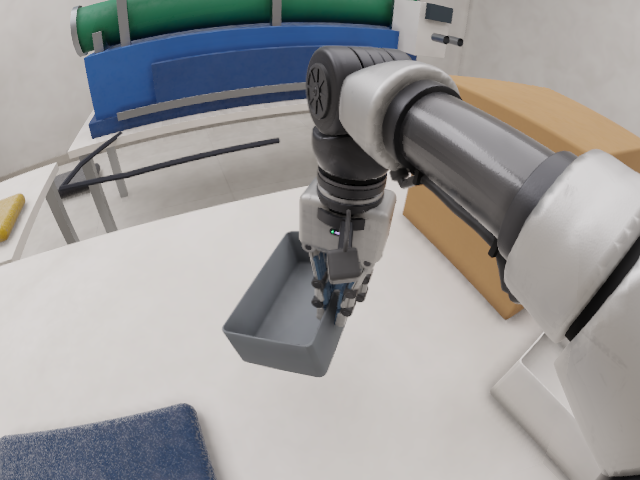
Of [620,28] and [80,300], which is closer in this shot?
[80,300]

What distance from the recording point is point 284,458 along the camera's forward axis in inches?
19.84

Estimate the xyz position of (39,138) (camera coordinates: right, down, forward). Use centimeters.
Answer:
(-345.4, -125.0, 289.2)

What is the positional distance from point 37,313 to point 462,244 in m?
1.219

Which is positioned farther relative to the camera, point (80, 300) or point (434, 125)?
point (80, 300)

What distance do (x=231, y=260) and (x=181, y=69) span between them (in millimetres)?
1352

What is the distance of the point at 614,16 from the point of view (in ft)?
7.123

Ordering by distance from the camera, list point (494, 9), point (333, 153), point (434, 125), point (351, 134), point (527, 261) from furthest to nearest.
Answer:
point (494, 9), point (333, 153), point (351, 134), point (434, 125), point (527, 261)

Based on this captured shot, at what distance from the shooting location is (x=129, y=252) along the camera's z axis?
891mm

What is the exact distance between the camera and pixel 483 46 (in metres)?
4.277

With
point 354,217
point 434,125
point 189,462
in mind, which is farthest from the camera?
point 189,462

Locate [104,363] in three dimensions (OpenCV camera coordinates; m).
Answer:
(-0.494, 0.283, 0.608)

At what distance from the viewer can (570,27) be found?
2.814m

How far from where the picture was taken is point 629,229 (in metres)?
0.067

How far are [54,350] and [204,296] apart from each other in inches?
17.20

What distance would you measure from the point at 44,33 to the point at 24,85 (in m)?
0.655

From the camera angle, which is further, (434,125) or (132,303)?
(132,303)

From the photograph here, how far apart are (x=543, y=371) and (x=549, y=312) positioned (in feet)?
2.508

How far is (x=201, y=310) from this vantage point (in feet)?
2.471

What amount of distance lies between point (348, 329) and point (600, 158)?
69.3cm

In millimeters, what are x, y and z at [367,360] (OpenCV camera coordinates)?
(102, 259, 674)

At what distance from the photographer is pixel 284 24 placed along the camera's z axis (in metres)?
1.945

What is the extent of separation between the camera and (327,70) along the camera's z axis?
0.211 metres
